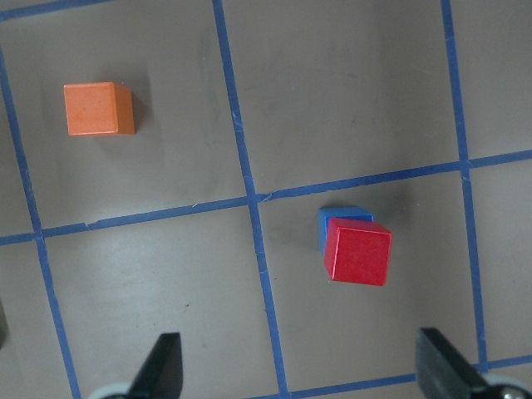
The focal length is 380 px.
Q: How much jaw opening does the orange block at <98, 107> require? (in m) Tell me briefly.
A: Width-wise, the orange block at <98, 107> comes in at 0.062 m.
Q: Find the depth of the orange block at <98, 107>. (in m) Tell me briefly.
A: The orange block at <98, 107> sits 0.370 m from the camera.
